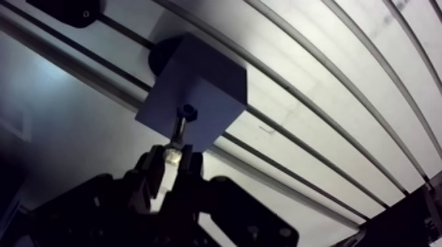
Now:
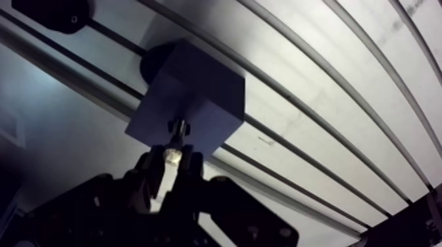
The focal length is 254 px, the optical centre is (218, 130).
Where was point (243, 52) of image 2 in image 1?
[245, 45]
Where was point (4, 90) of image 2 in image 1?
[13, 84]
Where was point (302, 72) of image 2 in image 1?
[300, 64]
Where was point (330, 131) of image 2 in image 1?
[327, 120]
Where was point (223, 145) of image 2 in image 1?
[224, 133]
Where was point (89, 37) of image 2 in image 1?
[100, 31]
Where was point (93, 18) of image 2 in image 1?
[104, 12]
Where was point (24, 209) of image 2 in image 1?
[27, 206]
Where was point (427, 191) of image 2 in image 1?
[423, 182]
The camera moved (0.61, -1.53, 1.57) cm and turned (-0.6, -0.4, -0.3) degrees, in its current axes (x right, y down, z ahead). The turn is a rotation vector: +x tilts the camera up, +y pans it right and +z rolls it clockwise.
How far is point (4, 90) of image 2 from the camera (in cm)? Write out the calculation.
Same point in image 1: (13, 84)
Lens distortion: too large to triangulate
Depth by eye ≈ 26.5 cm
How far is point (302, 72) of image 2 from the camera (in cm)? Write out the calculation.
Same point in image 1: (300, 64)
Lens distortion: too large to triangulate
Depth by eye ≈ 23.2 cm
